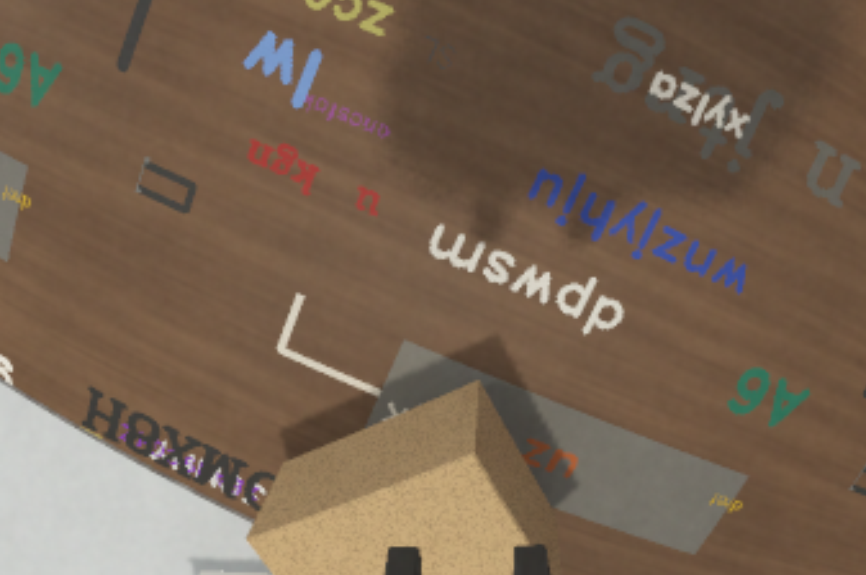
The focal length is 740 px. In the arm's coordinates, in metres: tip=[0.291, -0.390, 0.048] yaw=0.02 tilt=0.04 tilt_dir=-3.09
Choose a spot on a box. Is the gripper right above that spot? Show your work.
Box: pixel (407, 496)
Where the gripper would land: (481, 346)
Offset right in the picture ≈ -0.021 m
Offset up in the picture ≈ -0.028 m
Picture right, in the arm's axes = (cos(yaw), sin(yaw)) = (cos(0.02), sin(0.02)) = (1.000, 0.020)
Picture up, in the arm's axes = (-sin(yaw), cos(yaw)) = (-0.020, 1.000)
Move = offset right * picture right + offset up * picture up = -0.021 * (1.000, 0.020) + (-0.028) * (-0.020, 1.000) = (-0.020, -0.028) m
Target = tip + move = (0.291, -0.390) + (-0.020, -0.028) = (0.271, -0.418) m
Length of the move = sqrt((-0.020)^2 + (-0.028)^2) = 0.034 m
Lined up (within 0.02 m)? 0.034 >= 0.02, so no
